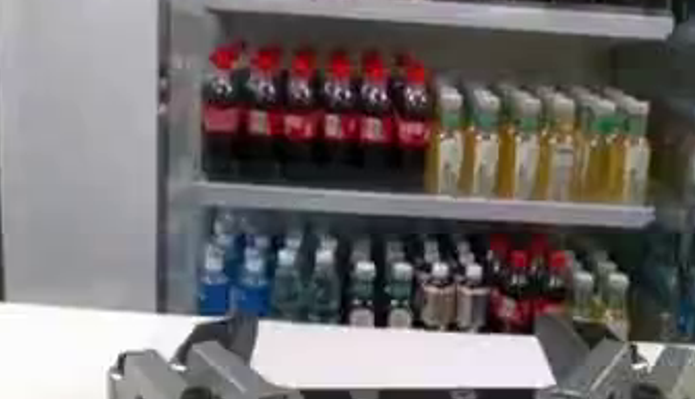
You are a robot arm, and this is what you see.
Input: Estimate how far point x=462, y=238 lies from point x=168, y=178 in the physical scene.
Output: 0.65 metres
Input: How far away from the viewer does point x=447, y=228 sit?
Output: 1.52 metres
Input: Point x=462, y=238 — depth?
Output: 1.50 metres
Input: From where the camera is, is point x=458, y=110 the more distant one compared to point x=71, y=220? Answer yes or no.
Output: No
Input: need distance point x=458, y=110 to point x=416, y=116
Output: 0.08 metres
